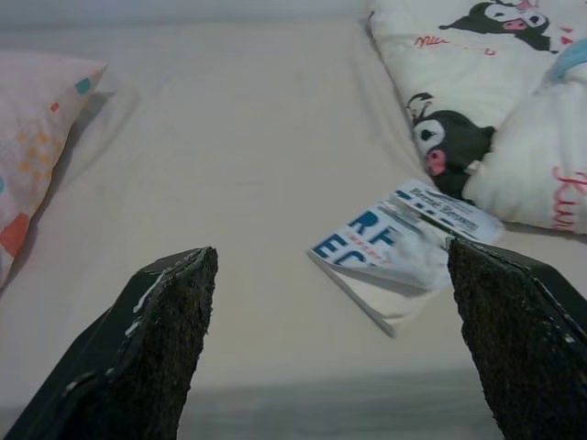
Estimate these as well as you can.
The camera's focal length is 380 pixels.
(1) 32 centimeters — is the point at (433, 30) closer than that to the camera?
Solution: No.
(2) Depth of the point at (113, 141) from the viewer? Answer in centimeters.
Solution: 61.7 centimeters.
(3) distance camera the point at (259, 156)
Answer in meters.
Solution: 0.582 meters.
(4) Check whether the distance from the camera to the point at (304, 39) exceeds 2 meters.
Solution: No.
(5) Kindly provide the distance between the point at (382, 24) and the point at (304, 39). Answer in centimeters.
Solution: 17.3 centimeters.
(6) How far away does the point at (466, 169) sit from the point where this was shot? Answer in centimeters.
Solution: 49.5 centimeters.
